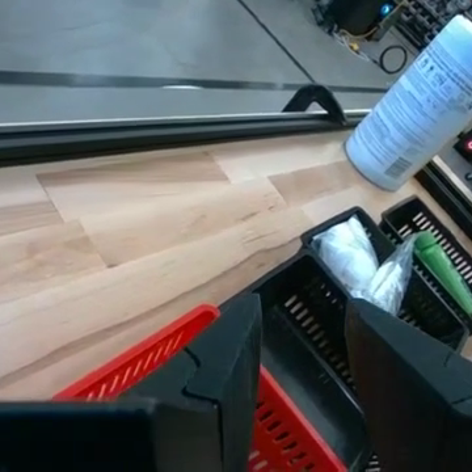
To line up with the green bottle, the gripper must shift right.
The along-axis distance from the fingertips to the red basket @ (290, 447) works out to 7.4 centimeters.
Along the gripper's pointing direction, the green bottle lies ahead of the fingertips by 32.2 centimeters.
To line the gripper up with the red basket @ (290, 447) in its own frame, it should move 0.2 centimeters right and 12.2 centimeters down.
